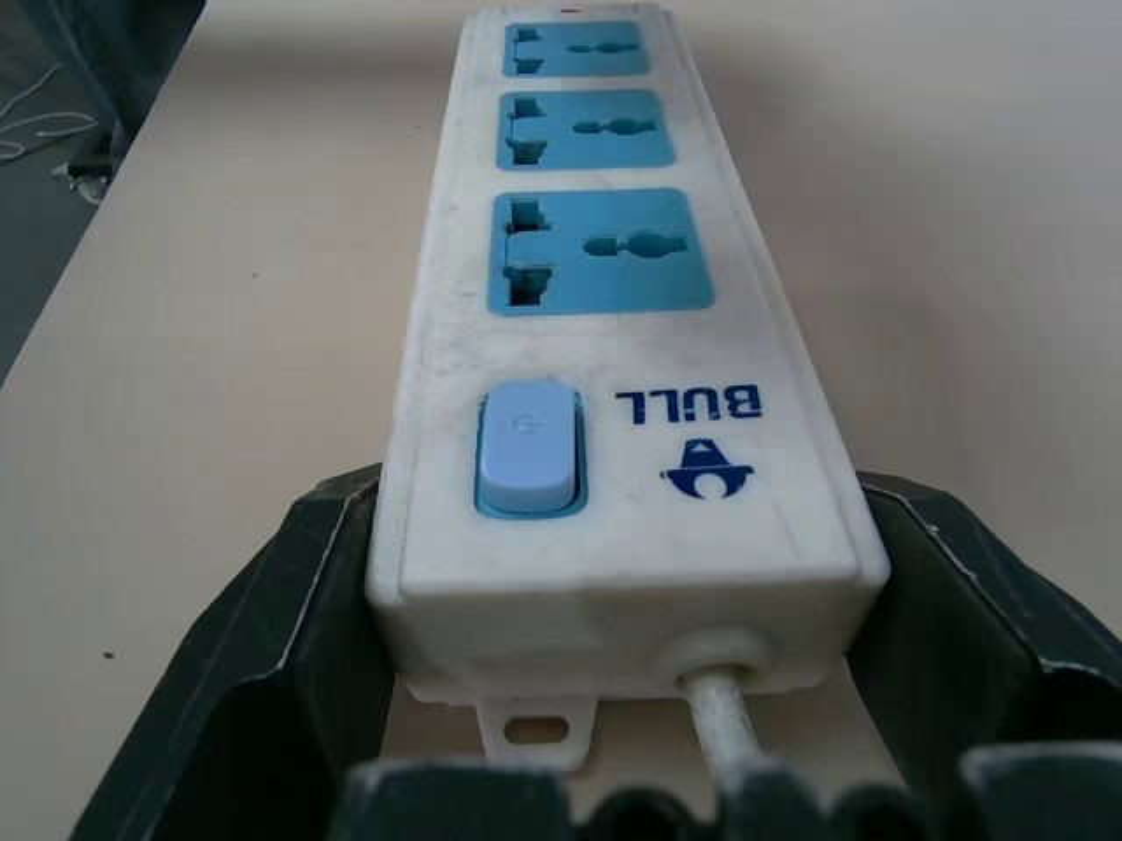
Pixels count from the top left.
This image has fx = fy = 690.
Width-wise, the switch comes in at 0.4 inches.
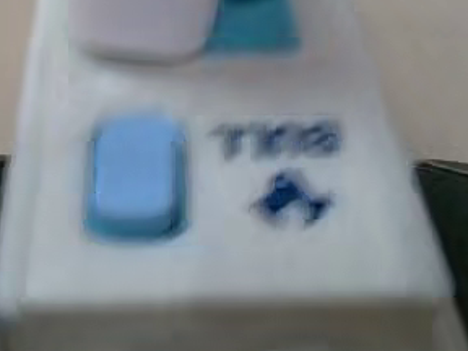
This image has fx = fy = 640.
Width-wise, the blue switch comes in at 0.5 inches.
